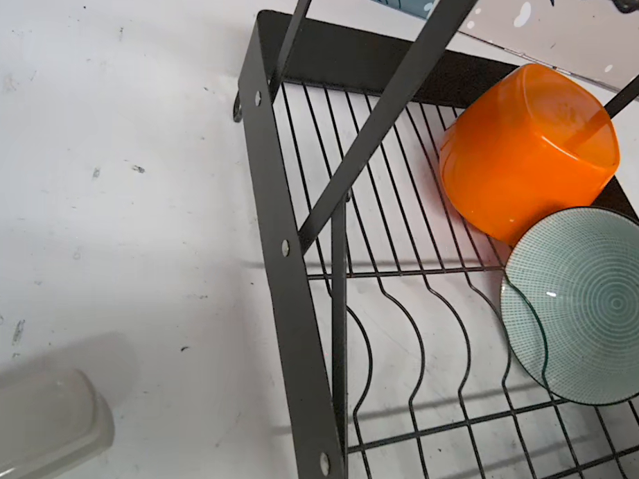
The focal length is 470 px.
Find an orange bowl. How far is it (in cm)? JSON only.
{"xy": [527, 155], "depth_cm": 30.4}
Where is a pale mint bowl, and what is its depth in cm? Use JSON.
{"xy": [594, 304], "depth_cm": 30.2}
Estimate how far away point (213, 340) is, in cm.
25.7
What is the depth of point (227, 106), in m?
0.341
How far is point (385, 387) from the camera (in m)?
0.280
